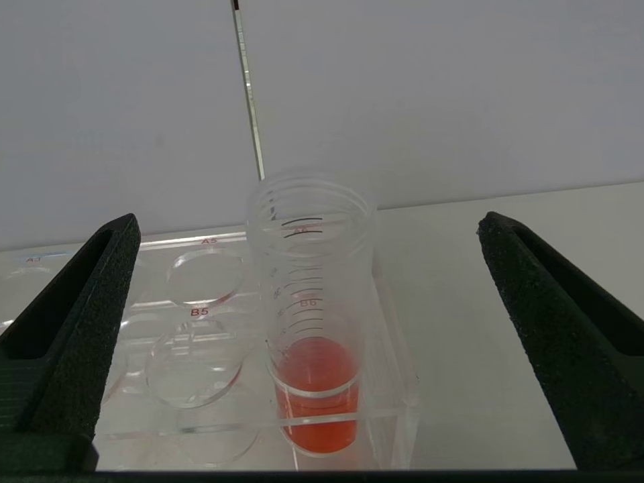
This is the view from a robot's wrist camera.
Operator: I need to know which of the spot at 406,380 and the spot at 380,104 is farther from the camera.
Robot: the spot at 380,104
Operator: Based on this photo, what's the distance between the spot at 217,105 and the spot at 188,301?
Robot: 0.114 meters
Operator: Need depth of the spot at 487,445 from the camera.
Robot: 0.191 meters
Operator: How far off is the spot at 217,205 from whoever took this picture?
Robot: 0.288 meters
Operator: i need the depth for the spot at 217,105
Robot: 0.243 meters
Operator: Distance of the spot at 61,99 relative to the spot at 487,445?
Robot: 0.276 meters
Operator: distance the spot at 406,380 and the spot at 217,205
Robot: 0.162 meters
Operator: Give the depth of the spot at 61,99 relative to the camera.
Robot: 0.229 meters
